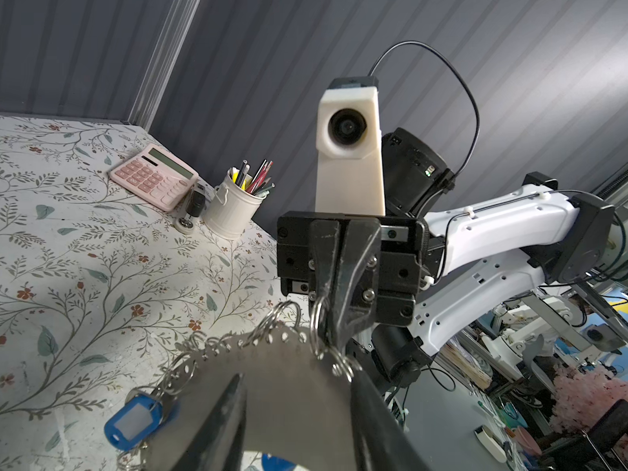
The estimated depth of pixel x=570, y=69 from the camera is 57.7 cm.
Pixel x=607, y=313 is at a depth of 54.5 cm.
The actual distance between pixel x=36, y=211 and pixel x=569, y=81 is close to 97.0 cm.
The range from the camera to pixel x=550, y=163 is 63.2 cm.
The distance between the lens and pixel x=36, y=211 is 32.7 cm.
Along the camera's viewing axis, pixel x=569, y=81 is 58.3 cm out.
